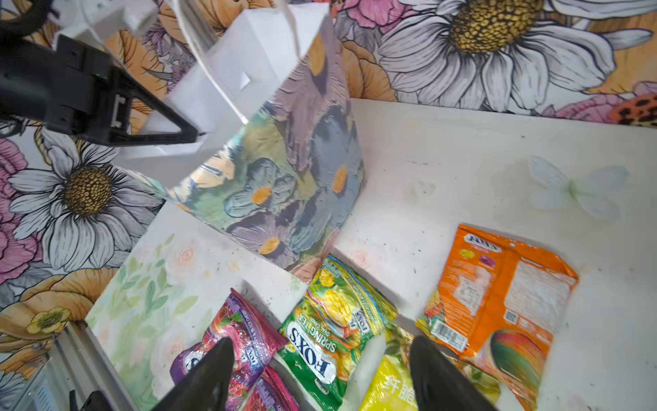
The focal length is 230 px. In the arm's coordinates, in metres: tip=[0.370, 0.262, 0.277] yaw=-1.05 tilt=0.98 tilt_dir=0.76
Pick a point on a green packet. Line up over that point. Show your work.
Green packet: pixel (343, 311)
Where the gripper would land: (385, 344)
Offset right in the image ≈ -0.053 m
Offset up in the image ≈ 0.036 m
Image right, in the arm's axes = (cos(yaw), sin(yaw)) = (cos(-1.05), sin(-1.05)) = (0.498, -0.867)
Image up, in the arm's axes = (-sin(yaw), cos(yaw)) = (0.867, 0.498)
Move = offset right · image right + offset up · image up = -0.053 · (0.498, -0.867) + 0.036 · (0.867, 0.498) = (0.005, 0.064) m
New position = tip + move = (0.370, 0.262) + (0.005, 0.064) = (0.375, 0.326) m
Length of the move = √(0.005² + 0.064²) = 0.064 m
Lined up to begin with (within 0.02 m)? 0.064 ≥ 0.02, so no
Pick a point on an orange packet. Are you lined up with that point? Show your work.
Orange packet: pixel (496, 307)
Where the gripper would land: (385, 344)
Offset right in the image ≈ 0.130 m
Offset up in the image ≈ 0.036 m
Image right, in the arm's axes = (cos(yaw), sin(yaw)) = (cos(-1.05), sin(-1.05)) = (0.498, -0.867)
Image up, in the arm's axes = (-sin(yaw), cos(yaw)) = (0.867, 0.498)
Move = offset right · image right + offset up · image up = 0.130 · (0.498, -0.867) + 0.036 · (0.867, 0.498) = (0.096, -0.095) m
New position = tip + move = (0.370, 0.262) + (0.096, -0.095) = (0.466, 0.167) m
Length of the move = √(0.096² + (-0.095)²) = 0.135 m
Lined up (within 0.02 m)? 0.135 ≥ 0.02, so no
